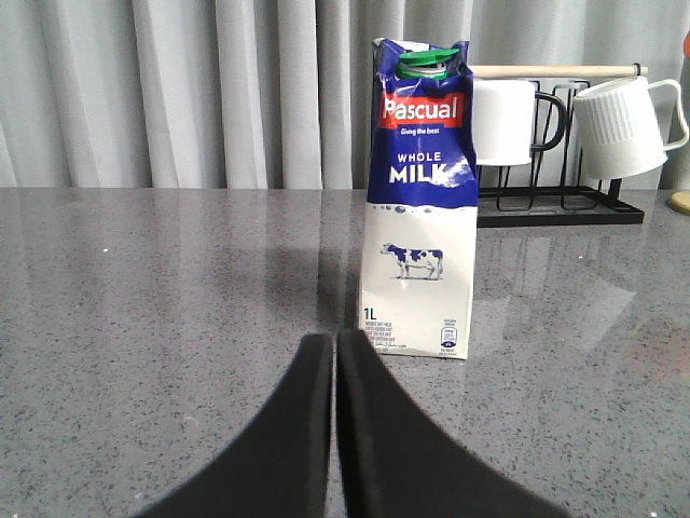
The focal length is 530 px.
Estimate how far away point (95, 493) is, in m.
0.250
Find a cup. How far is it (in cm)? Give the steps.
Location: (621, 140)
Opposite edges: (624, 78), (638, 173)
Apparent size = √((638 - 624)² + (173 - 78)²) = 96 px
Physical size ≈ 10.6 cm
Depth = focal length · physical size / apparent size = 530 · 10.6 / 96 = 58.5 cm
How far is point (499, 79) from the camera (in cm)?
62.3
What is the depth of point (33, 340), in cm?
37.5
